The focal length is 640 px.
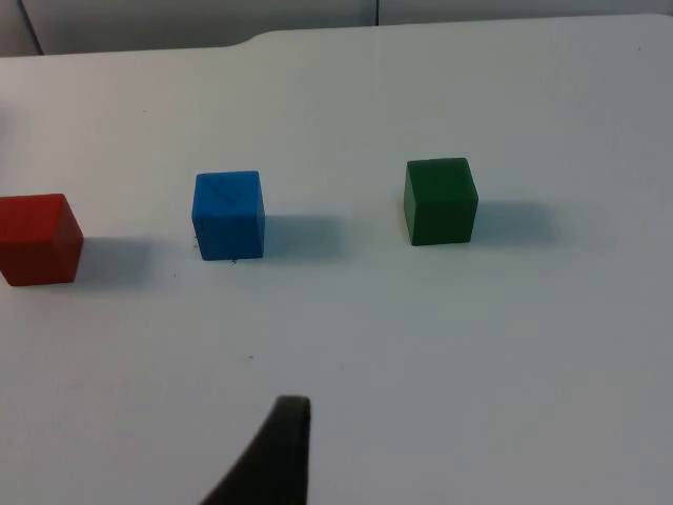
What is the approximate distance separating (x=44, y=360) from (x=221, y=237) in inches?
6.02

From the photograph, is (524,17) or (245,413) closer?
(245,413)

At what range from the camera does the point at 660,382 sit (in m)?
0.436

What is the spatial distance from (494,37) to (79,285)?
51.8cm

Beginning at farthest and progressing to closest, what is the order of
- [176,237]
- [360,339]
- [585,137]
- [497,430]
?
[585,137], [176,237], [360,339], [497,430]

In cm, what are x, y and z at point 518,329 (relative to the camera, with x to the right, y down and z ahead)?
(13.3, 4.3, 46.7)

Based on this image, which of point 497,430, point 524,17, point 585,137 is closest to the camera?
point 497,430

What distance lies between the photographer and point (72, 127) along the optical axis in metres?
0.636

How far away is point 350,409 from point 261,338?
0.286 ft

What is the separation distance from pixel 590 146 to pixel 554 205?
0.092 meters

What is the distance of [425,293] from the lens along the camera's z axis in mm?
491

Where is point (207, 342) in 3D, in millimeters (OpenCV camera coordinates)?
(-93, 52, 465)

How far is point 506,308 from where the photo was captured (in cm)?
48.0

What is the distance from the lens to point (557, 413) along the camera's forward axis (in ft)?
1.385

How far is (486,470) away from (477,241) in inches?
7.71

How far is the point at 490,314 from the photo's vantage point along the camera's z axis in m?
0.476

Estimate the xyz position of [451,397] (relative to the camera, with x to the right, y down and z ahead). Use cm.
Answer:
(7.8, 8.5, 43.2)

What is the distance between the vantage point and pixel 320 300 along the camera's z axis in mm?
489

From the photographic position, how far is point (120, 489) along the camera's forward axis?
39.6 centimetres

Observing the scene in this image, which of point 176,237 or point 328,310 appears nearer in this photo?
point 328,310

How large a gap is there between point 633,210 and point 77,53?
654mm

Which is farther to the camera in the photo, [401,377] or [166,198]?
[166,198]

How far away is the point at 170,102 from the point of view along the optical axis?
2.166ft
